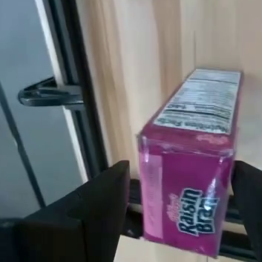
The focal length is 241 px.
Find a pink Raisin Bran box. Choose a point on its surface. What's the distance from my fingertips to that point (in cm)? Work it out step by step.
Where the fingertips would meet: pixel (184, 172), depth ≈ 11.0 cm
Pink Raisin Bran box: pixel (191, 169), depth ≈ 9.0 cm
Ahead = object depth − fingertip depth = 9.0 − 11.0 = -2.0 cm
Right of the fingertips ≈ 0.1 cm
Down from the fingertips ≈ -0.4 cm
Distance = √(ahead² + right² + down²) = √((-2.0)² + 0.1² + (-0.4)²) = 2.0 cm
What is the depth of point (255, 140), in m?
0.204
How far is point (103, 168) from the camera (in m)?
0.256
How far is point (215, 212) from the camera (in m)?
0.095
